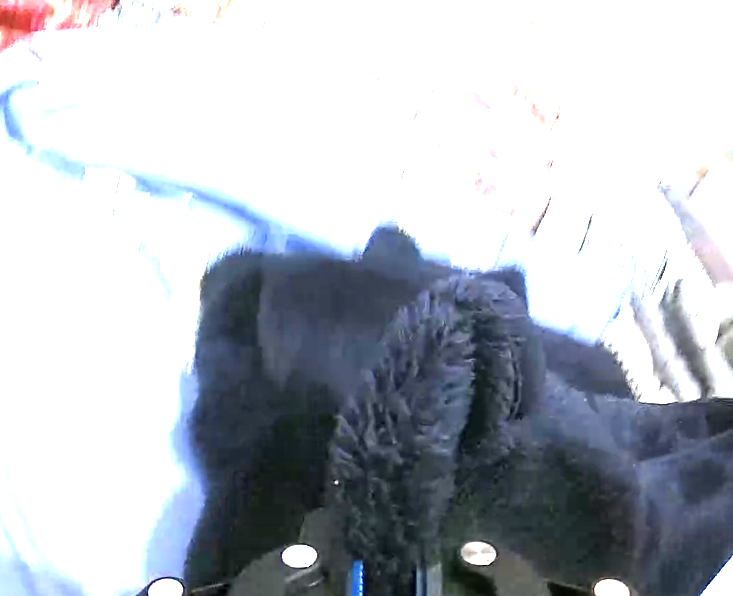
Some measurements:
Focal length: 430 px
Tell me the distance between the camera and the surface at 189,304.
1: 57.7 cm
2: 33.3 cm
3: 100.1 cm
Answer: 2
